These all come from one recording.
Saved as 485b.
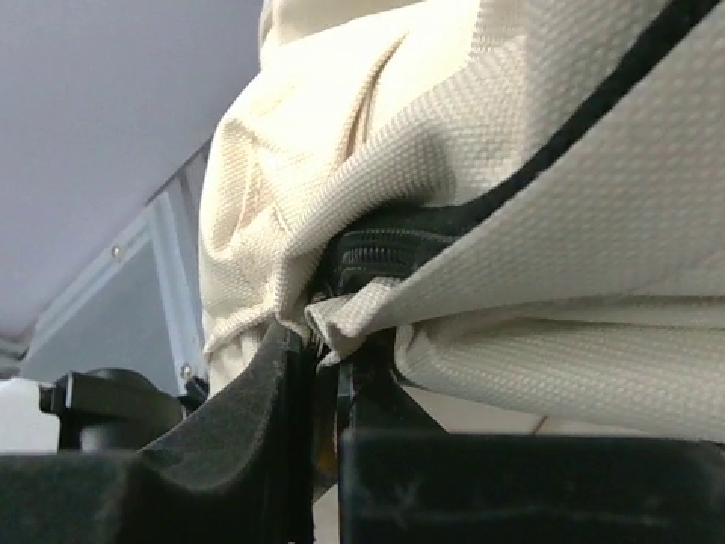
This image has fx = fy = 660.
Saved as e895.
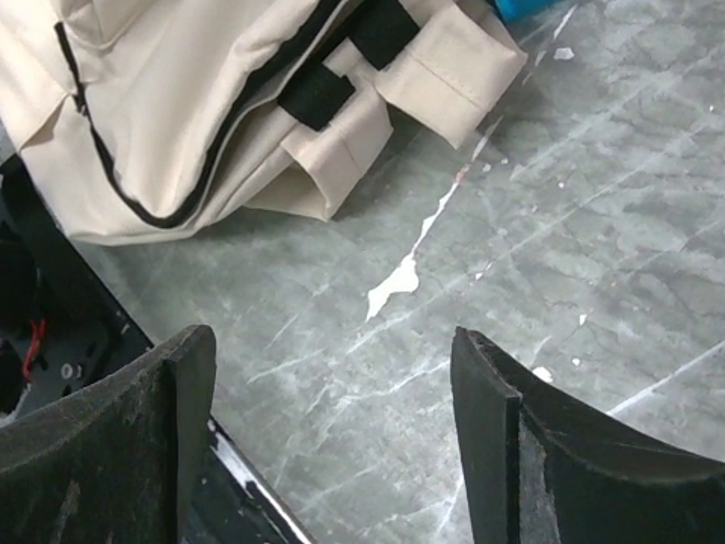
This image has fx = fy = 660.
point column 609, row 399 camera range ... 0.261 m
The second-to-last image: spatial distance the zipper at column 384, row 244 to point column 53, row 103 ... 0.422 m
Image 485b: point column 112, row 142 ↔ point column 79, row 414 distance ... 0.295 m
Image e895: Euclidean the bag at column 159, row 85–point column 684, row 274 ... 0.270 m
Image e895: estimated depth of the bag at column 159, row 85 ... 0.347 m
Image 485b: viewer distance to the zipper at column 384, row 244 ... 0.108 m
